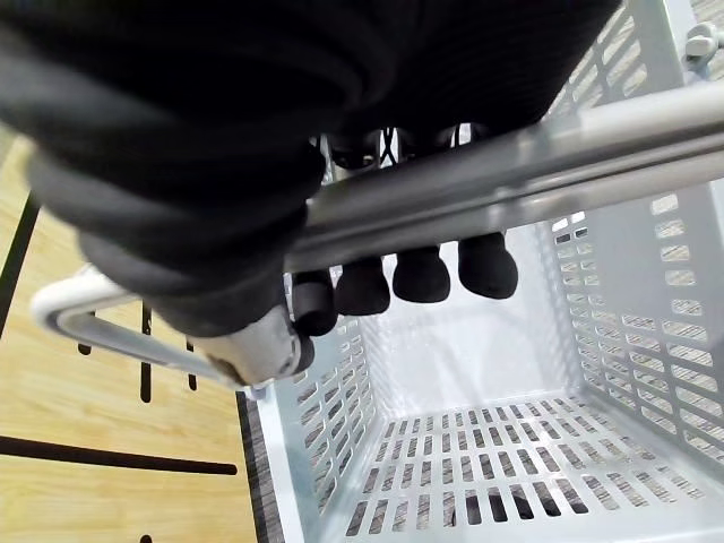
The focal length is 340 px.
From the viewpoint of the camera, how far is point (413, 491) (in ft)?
0.862

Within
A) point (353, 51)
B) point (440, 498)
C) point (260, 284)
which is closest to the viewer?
point (353, 51)

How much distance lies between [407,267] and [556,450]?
0.233 m

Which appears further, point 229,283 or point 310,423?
point 310,423

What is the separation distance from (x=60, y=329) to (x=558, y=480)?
0.948ft

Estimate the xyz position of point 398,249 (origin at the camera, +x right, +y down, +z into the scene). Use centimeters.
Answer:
(1.3, -1.0, 9.5)

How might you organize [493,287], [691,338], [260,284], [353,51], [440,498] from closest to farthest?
[353,51] → [260,284] → [493,287] → [691,338] → [440,498]

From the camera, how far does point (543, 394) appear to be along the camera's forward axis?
0.342 metres

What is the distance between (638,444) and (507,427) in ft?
0.306

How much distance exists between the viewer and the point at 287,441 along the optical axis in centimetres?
21.7

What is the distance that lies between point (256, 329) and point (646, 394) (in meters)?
0.291

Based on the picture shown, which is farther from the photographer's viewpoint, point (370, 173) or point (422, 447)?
point (422, 447)

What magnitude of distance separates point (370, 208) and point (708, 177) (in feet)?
0.245

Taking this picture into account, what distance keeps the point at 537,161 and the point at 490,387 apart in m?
0.331

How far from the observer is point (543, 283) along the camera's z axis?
0.336m

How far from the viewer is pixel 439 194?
3.13 inches

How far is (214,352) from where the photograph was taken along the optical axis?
83mm

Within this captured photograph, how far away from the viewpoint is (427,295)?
4.74 inches

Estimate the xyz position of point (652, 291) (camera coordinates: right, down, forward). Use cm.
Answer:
(18.8, 0.4, 21.4)

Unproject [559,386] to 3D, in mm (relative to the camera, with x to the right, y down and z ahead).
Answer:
(206, 102, 343)

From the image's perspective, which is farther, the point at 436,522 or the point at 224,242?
the point at 436,522

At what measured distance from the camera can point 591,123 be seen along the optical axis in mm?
70

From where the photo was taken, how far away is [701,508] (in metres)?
0.182
